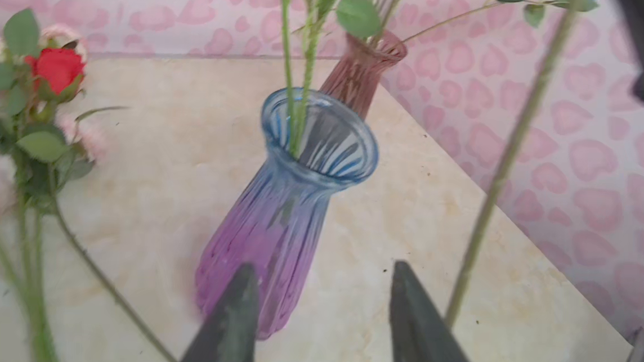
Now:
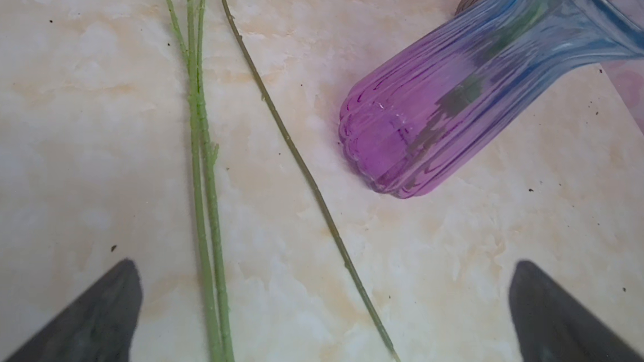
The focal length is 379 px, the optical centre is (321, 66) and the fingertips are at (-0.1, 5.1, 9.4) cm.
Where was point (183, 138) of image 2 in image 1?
out of view
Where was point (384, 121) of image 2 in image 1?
[227, 279]
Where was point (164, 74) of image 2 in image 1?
[4, 326]
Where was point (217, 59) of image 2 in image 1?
[62, 284]
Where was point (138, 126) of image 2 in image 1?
out of view
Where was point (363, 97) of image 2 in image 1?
[209, 259]
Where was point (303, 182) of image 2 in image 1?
out of view
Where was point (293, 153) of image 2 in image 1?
[155, 345]
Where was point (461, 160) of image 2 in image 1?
[300, 281]
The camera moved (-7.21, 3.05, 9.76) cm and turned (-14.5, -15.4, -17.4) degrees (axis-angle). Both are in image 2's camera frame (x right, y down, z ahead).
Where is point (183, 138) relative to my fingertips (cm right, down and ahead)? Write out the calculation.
Same point in image 1: out of view, so can't triangulate
Depth ≈ 27.7 cm
Right of the camera ≈ -10.1 cm
Down from the camera ≈ 4.9 cm
From the fingertips = (right, down, depth) - fingertips = (-10.1, 4.9, 27.7) - (-0.1, 5.1, 9.4) = (-10.0, -0.2, 18.3) cm
Between the fingers? no
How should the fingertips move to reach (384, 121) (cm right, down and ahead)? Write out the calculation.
Same point in image 1: (227, 279)
Lens distortion: small
With the camera's turn undone = (227, 279) rotated by (14.5, 15.4, 17.4) degrees = (296, 144)
Disparity in x = 296 - 384 = -88 px
Pixels from centre = 296 - 321 = -25 px
Depth = (focal length · move right - pixels from centre · move ahead) / disparity = (379 · (-7.21) - (-25) · 9.76) / (-88) = (-2732.59 - (-244)) / (-88) = -2488.59 / (-88) = 28.3 cm
Right of the camera ≈ 4.7 cm
Down from the camera ≈ 3.8 cm
From the fingertips = (right, down, depth) - fingertips = (4.7, 3.8, 28.3) - (-0.1, 5.1, 9.4) = (4.8, -1.3, 18.9) cm
Between the fingers? no
